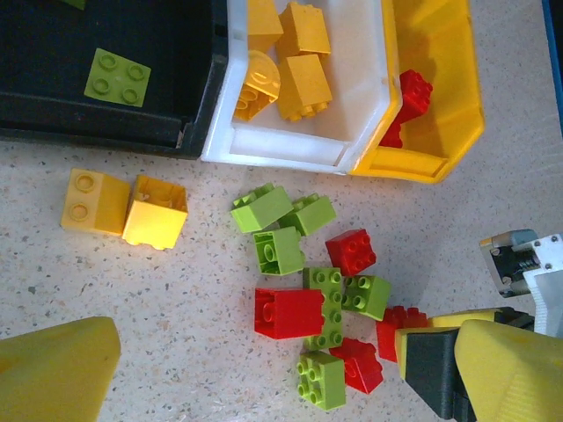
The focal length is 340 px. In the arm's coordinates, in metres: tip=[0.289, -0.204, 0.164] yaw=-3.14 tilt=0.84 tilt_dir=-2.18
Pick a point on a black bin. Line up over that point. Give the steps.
Black bin: at (43, 54)
Going straight down, the gripper lands at: (160, 299)
Gap right in the image ≈ -0.080 m
Gap up in the image ≈ 0.145 m
Image right, in the arm's axes = (cos(yaw), sin(yaw)) = (cos(-3.14), sin(-3.14)) = (-1.000, -0.002)
Image up, in the arm's axes = (-sin(yaw), cos(yaw)) = (0.002, -1.000)
Move = gap right × image right + gap up × image up = -0.080 × (-1.000, -0.002) + 0.145 × (0.002, -1.000) = (0.080, -0.145) m
New position = tip + move = (0.289, -0.204) + (0.080, -0.145) = (0.369, -0.349) m
Distance to move = √(0.080² + (-0.145)²) = 0.166 m
Lined up to begin with (within 0.02 m)? 0.166 ≥ 0.02, so no
